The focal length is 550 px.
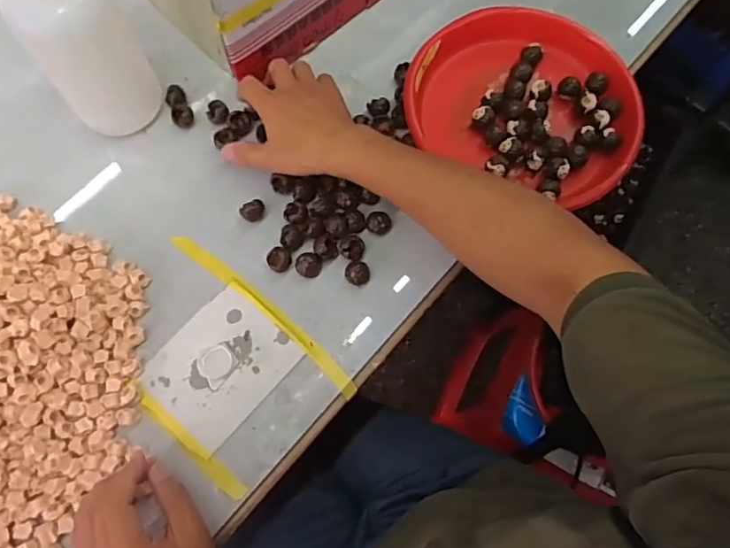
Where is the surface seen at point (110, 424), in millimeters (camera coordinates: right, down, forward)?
(-232, 137, 493)

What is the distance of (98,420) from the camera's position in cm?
49.2

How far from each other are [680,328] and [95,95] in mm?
537

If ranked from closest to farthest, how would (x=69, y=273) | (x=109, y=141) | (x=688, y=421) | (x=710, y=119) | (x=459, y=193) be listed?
(x=688, y=421), (x=459, y=193), (x=69, y=273), (x=109, y=141), (x=710, y=119)

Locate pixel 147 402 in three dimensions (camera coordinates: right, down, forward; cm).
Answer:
(-20.4, 12.0, 50.7)

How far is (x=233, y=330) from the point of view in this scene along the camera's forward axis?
534 mm

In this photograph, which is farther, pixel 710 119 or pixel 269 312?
pixel 710 119

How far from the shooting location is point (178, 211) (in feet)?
1.879

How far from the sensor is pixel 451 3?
0.751 m

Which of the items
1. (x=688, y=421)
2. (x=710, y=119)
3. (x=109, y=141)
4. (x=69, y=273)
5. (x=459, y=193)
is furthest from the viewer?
(x=710, y=119)

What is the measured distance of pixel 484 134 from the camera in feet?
1.950

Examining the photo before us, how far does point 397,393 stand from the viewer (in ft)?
3.989

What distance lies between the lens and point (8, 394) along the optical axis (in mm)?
483

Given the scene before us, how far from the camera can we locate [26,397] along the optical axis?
486 mm

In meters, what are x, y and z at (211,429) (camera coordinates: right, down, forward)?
(-0.143, 0.144, 0.502)

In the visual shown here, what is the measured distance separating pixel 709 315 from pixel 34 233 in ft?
4.442

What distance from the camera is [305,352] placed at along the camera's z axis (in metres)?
0.529

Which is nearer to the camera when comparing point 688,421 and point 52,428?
point 688,421

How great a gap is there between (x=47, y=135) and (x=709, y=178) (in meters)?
1.358

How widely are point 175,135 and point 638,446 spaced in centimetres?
52.5

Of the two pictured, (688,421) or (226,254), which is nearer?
(688,421)

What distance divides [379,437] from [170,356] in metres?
0.275

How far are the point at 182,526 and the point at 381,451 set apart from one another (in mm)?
274
